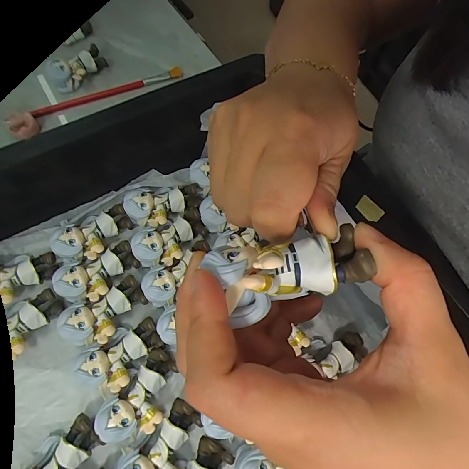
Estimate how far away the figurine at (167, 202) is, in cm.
27.5
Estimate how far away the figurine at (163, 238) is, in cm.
26.2
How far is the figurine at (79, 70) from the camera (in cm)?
34.2
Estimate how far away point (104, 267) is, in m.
0.236
